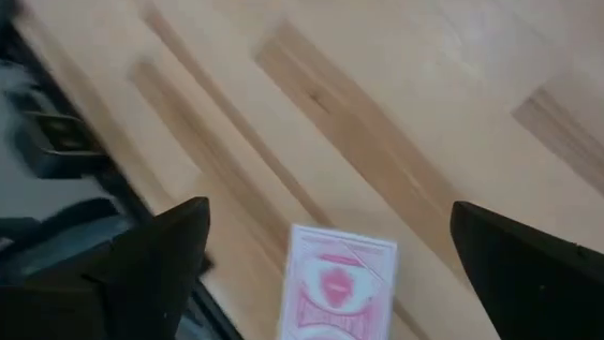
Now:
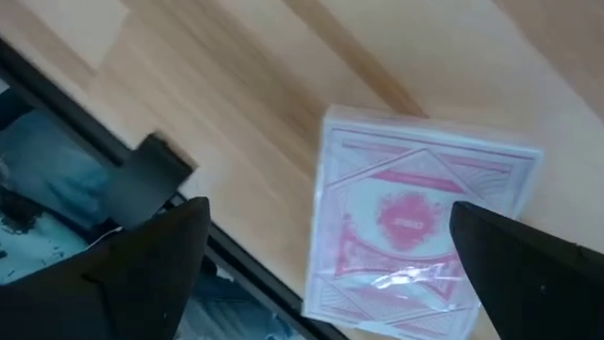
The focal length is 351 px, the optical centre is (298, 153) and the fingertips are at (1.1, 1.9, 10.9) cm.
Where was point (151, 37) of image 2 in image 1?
[210, 186]
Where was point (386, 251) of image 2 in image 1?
[326, 307]
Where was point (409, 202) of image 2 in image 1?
[336, 274]
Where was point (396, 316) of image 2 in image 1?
out of view
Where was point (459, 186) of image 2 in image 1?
[360, 263]
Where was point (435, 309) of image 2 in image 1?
out of view
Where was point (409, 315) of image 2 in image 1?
out of view
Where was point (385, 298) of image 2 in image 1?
out of view
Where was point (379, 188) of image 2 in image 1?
[319, 264]
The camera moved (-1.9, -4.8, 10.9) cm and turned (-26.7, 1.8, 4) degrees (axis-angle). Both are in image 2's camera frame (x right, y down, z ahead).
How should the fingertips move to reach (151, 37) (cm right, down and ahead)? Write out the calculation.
Same point in image 1: (210, 186)
Lens distortion: small
Without the rotation = (210, 186) rotated by (26.7, -1.8, -4) degrees = (189, 23)
Shift in x = 189 - 151 = 38 px
Pixels from centre = 189 - 298 = -109 px
Depth = (focal length · move right - pixels from centre · move ahead) / shift = (351 · (-1.9) - (-109) · 10.9) / 38 = (-666.9 - (-1188.1)) / 38 = 521.2 / 38 = 13.7 cm
Right of the camera = (x - centre x) · depth / focal length = (151 - 298) · 13.7 / 351 = -5.7 cm
Down from the camera = (y - centre y) · depth / focal length = (37 - 153) · 13.7 / 351 = -4.5 cm
Offset = (right, down, depth) - fingertips = (-5.7, -4.5, 13.7) - (1.1, 1.9, 10.9) = (-6.8, -6.4, 2.8) cm
Between the fingers? no
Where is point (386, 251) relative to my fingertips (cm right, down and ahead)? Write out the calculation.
Same point in image 1: (326, 307)
Lens distortion: small
Without the rotation = (326, 307) rotated by (26.7, -1.8, -4) degrees = (317, 133)
Shift in y = 133 - 251 = -118 px
Pixels from centre = 133 - 153 = -20 px
Depth = (focal length · move down - pixels from centre · move ahead) / shift = (351 · (-4.8) - (-20) · 10.9) / (-118) = (-1684.8 - (-218)) / (-118) = -1466.8 / (-118) = 12.4 cm
Right of the camera = (x - centre x) · depth / focal length = (386 - 298) · 12.4 / 351 = 3.1 cm
Down from the camera = (y - centre y) · depth / focal length = (251 - 153) · 12.4 / 351 = 3.5 cm
Offset = (right, down, depth) - fingertips = (3.1, 3.5, 12.4) - (1.1, 1.9, 10.9) = (2.0, 1.6, 1.5) cm
Between the fingers? no
